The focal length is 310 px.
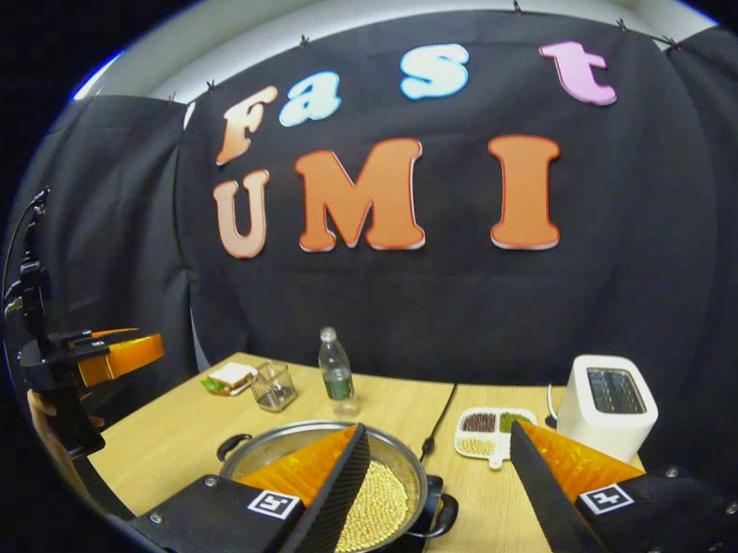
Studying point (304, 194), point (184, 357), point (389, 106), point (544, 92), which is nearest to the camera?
point (544, 92)

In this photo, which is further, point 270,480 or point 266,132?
point 266,132

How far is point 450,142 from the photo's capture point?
616mm

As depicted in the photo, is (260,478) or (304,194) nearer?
(260,478)

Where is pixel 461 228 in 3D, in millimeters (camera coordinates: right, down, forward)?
(205, -125, 651)

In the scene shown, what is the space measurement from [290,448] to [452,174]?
0.688 metres

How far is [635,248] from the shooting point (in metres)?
0.486

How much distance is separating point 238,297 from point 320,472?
3.253ft

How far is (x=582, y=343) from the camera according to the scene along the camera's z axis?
22.94 inches

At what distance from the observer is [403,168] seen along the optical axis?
26.34 inches

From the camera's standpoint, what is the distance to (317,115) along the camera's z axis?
743 millimetres

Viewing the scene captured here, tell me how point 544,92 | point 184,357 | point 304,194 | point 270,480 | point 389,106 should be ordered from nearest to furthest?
point 270,480 → point 544,92 → point 389,106 → point 304,194 → point 184,357

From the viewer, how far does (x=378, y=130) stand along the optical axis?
26.63 inches

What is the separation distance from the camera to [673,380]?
1.502 ft

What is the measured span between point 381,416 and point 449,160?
2.188ft

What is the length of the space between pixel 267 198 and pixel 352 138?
1.046 ft

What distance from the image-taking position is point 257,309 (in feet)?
3.134

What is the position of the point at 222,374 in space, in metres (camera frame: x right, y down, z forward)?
(-0.440, 0.301, 0.754)

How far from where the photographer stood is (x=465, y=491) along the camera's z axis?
328 mm

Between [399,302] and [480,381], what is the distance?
326 mm

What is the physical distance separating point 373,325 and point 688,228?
892mm

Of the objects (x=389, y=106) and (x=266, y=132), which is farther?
(x=266, y=132)

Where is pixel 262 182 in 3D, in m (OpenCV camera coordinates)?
(-0.336, -0.319, 0.839)
